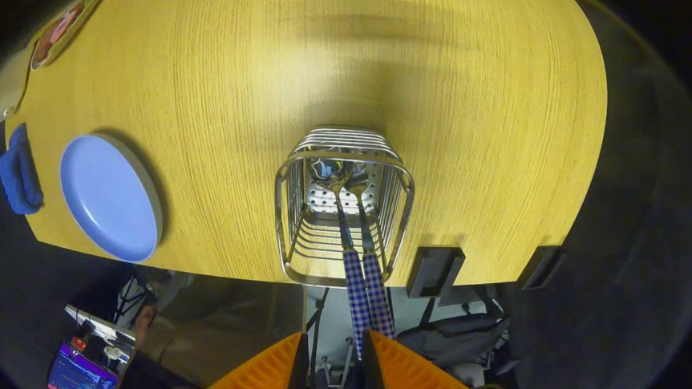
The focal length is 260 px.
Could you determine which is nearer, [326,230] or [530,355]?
[326,230]

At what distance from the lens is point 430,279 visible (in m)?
0.297

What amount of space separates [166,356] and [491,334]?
1.132m

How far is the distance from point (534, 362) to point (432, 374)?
39.72 inches

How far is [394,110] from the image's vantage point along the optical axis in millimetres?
219

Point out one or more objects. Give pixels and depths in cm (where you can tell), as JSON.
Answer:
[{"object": "wooden table", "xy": [313, 53], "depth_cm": 19.7}, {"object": "fork", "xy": [355, 297]}, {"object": "wire cutlery holder", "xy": [289, 197]}, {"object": "round blue plate", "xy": [107, 197]}, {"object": "lit screen", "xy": [82, 378]}, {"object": "folded blue cloth", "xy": [18, 173]}]

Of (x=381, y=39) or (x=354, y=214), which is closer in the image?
(x=381, y=39)

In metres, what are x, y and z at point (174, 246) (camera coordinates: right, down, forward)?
(-0.237, 0.074, 0.300)

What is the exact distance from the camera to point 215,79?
20.7 cm

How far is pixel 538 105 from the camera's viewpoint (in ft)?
0.650

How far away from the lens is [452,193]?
9.94 inches

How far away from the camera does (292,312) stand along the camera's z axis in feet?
1.617

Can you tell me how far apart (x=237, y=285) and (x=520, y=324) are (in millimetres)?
1016

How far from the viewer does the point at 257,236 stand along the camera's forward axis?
286 mm

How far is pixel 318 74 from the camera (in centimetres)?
20.6

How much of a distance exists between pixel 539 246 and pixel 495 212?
0.352 feet

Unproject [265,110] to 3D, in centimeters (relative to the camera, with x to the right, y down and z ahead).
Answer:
(-7.1, -9.1, 22.3)

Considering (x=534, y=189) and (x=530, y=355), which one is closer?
(x=534, y=189)
